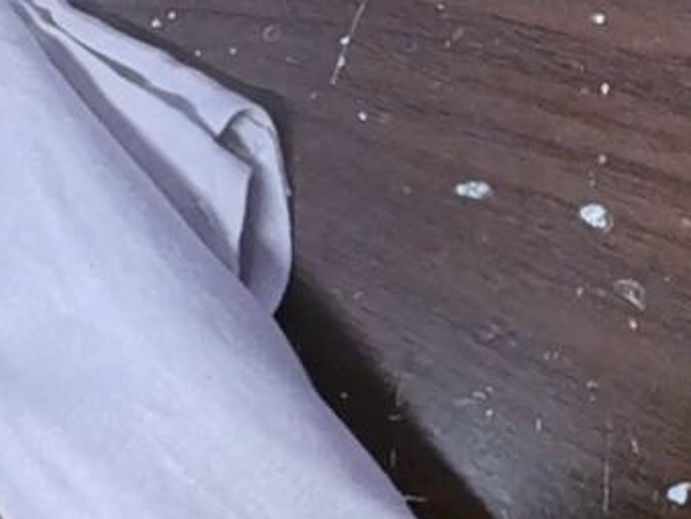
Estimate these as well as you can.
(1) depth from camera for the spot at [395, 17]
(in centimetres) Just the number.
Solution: 11.3
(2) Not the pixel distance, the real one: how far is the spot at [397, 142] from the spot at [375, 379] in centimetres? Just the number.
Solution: 3.7
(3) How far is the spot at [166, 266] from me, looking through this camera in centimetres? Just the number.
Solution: 11.9
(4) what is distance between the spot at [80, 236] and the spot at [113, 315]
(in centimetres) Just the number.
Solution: 2.0
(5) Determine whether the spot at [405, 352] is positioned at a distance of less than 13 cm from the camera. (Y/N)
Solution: Y.
